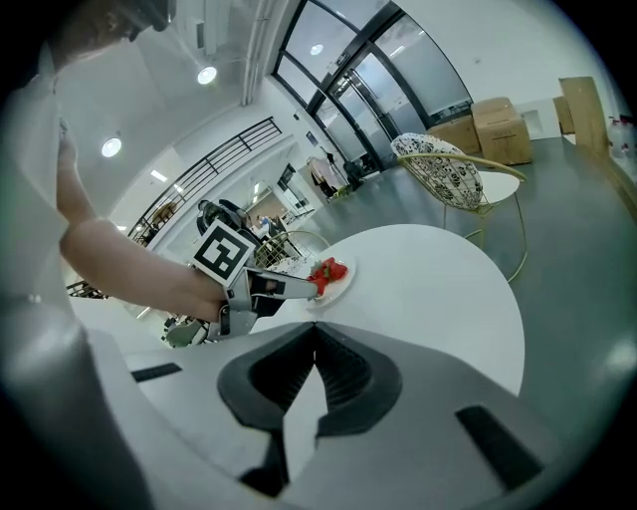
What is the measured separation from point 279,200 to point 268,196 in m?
0.43

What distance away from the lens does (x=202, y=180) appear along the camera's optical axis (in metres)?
3.53

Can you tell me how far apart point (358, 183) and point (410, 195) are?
7.289 feet

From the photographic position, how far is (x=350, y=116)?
9.488 feet

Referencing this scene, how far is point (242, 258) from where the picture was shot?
0.18 m

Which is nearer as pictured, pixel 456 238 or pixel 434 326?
pixel 434 326

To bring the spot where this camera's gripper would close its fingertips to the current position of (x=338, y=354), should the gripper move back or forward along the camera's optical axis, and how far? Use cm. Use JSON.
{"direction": "back", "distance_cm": 3.3}

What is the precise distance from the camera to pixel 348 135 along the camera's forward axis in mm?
3376

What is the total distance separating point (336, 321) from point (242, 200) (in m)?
5.56

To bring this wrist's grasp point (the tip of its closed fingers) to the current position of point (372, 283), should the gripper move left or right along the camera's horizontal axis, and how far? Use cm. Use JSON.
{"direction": "right", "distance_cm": 9.6}

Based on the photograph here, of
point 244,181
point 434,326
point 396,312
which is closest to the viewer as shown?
point 434,326

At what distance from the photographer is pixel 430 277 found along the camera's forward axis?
0.557ft

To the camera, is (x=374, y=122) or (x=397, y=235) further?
(x=374, y=122)

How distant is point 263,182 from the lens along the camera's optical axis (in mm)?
5035

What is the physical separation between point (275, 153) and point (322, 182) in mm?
1810

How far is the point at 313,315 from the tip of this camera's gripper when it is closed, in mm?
170

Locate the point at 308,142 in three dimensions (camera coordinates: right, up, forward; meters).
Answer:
(-0.286, 3.294, 4.055)

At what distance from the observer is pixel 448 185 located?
40.5 cm

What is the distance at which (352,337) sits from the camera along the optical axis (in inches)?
3.09

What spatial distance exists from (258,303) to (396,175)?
3498mm

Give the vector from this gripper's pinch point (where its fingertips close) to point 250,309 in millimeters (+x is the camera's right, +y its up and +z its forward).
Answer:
(-86, -29, 85)

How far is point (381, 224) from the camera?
6.317ft

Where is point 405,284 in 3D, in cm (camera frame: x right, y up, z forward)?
(12.2, -4.8, 18.9)

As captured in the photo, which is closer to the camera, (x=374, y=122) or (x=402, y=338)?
(x=402, y=338)

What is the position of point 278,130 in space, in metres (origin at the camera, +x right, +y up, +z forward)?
(-1.319, 4.016, 4.215)

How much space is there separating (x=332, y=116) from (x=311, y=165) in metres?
1.53

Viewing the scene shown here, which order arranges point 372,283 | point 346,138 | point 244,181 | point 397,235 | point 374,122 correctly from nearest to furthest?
point 372,283 < point 397,235 < point 374,122 < point 346,138 < point 244,181
